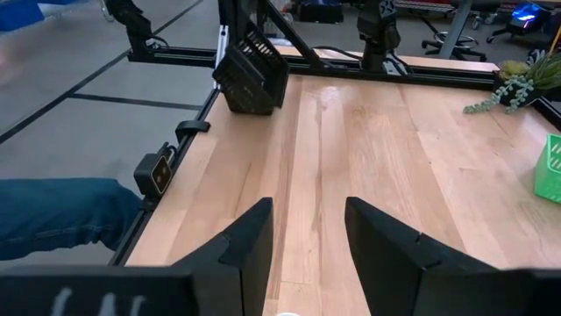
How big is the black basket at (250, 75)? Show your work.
Real span ~ 13.9 cm
Opposite edges: (226, 49), (277, 106)
Apparent span = sqrt((277 - 226)**2 + (106 - 49)**2) = 76 px
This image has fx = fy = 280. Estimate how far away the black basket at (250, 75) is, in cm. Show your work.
Distance = focal length * real span / apparent span = 280 * 13.9 / 76 = 51.2 cm
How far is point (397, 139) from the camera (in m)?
0.531
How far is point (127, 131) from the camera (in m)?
1.772
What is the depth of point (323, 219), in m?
0.388
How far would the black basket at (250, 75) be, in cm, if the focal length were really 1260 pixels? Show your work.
Distance = focal length * real span / apparent span = 1260 * 13.9 / 76 = 230.4 cm
